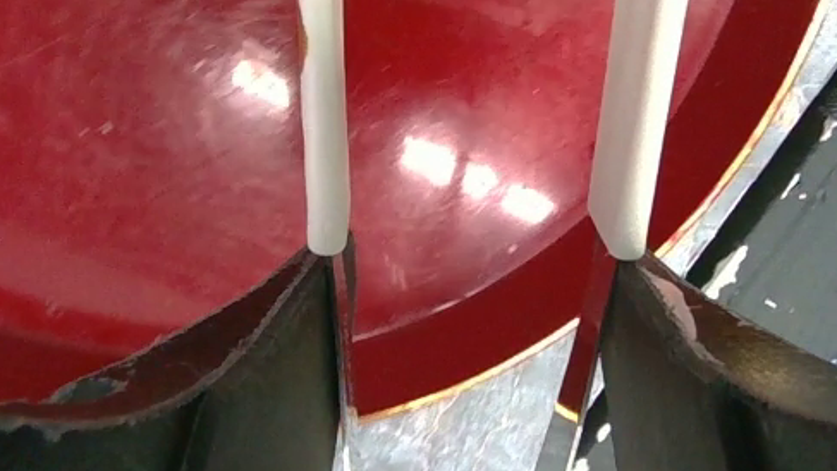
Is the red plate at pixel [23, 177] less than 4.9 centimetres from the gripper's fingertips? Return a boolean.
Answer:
False
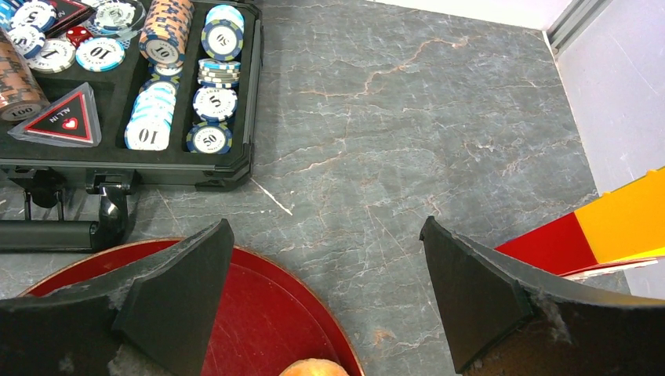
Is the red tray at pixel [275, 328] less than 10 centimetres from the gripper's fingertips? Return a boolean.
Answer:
False
